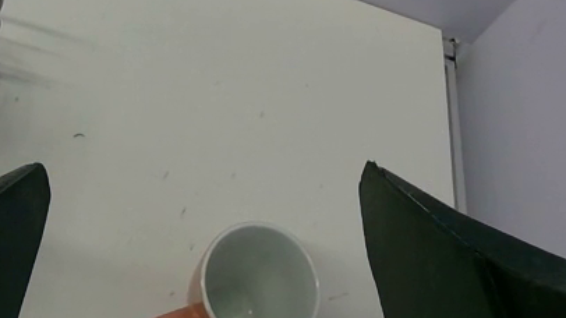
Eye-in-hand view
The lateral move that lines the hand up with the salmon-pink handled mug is 3.0 centimeters right.
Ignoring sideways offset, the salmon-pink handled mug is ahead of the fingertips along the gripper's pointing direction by 8.7 centimeters.
